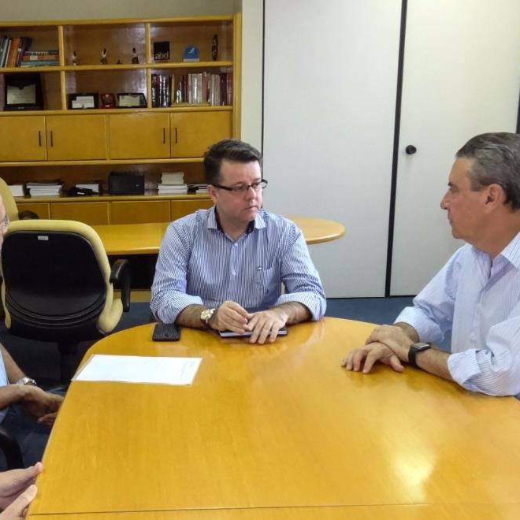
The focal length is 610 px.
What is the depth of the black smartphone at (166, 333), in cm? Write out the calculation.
Edge pixels: (152, 332), (180, 332)
True size parallel to the image plane ≈ 8.4 cm
Size in the image = 180 - 152 = 28 px
Distance from the camera = focal length * true size / size in the image = 610 * 8.4 / 28 = 183.0 cm
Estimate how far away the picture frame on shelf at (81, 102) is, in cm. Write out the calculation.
Edge pixels: (67, 101), (99, 101)
True size parallel to the image plane ≈ 25.8 cm
Size in the image = 99 - 67 = 32 px
Distance from the camera = focal length * true size / size in the image = 610 * 25.8 / 32 = 491.8 cm
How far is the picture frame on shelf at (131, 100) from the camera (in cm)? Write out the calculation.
Edge pixels: (116, 100), (146, 100)
True size parallel to the image plane ≈ 25.1 cm
Size in the image = 146 - 116 = 30 px
Distance from the camera = focal length * true size / size in the image = 610 * 25.1 / 30 = 510.4 cm
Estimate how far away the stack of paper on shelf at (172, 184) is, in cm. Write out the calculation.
Edge pixels: (157, 186), (187, 187)
True size parallel to the image plane ≈ 25.5 cm
Size in the image = sqrt((187 - 157)^2 + (187 - 186)^2) = 30 px
Distance from the camera = focal length * true size / size in the image = 610 * 25.5 / 30 = 518.5 cm
